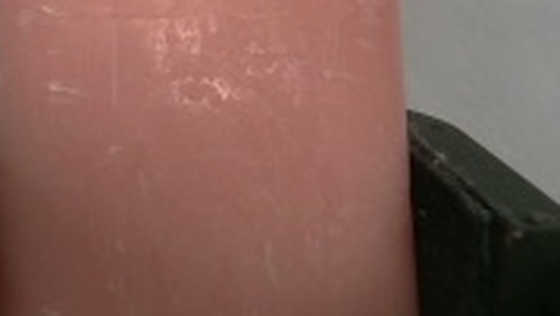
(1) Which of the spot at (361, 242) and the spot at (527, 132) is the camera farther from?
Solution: spot at (527, 132)
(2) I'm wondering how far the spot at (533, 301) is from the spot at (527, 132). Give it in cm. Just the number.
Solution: 7.0
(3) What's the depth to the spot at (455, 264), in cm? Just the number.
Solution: 7.5
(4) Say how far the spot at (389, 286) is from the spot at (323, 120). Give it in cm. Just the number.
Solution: 1.8
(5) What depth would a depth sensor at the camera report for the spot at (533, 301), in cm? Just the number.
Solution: 7.1
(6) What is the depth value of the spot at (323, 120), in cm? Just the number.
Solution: 7.3
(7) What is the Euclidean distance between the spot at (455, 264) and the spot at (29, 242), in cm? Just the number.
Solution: 4.3
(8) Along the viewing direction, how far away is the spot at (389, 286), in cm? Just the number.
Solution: 7.4
